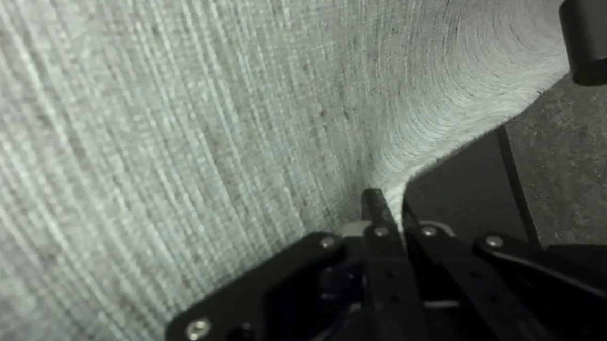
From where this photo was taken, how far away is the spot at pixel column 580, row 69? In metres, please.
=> 0.154 metres
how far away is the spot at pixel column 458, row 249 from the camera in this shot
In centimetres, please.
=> 11.6 centimetres
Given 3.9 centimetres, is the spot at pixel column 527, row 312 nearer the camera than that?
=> no
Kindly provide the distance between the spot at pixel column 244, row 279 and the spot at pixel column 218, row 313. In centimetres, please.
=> 1.4 centimetres
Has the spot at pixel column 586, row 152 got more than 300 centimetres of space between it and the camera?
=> no
